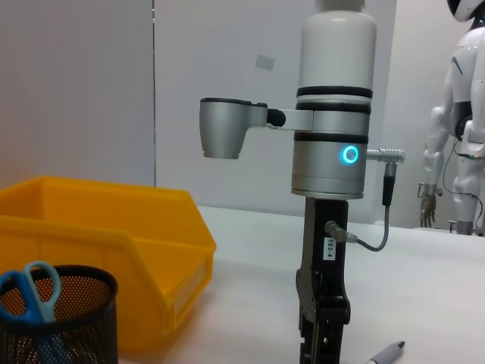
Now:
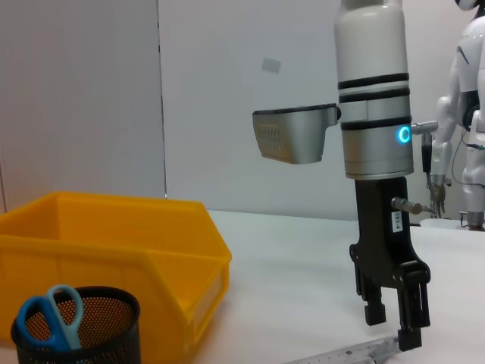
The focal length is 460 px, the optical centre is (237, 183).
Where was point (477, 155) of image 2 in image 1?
[469, 164]
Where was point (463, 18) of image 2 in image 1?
[460, 29]
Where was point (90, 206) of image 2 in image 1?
[75, 192]
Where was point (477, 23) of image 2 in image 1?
[472, 34]
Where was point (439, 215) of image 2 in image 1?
[429, 224]
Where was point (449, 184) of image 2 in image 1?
[440, 194]
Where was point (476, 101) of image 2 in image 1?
[468, 112]
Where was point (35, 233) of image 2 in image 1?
[19, 216]
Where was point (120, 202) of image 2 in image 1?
[106, 189]
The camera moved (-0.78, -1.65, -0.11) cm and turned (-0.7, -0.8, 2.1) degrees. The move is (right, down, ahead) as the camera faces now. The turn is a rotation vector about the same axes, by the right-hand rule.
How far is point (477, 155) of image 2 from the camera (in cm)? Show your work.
Same point in image 1: (469, 164)
Lens distortion: small
Without the rotation = (469, 164) rotated by (0.7, 0.8, -2.1) degrees = (476, 150)
Shift in y = 150 - 155 = -5 px, too small to triangulate
Depth ≈ 169.4 cm
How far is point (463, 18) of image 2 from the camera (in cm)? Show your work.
Same point in image 1: (460, 29)
Lens distortion: small
Without the rotation = (460, 29) rotated by (0.7, 0.8, -2.1) degrees = (463, 13)
Shift in y = 13 - 18 = -5 px, too small to triangulate
Depth ≈ 224.3 cm
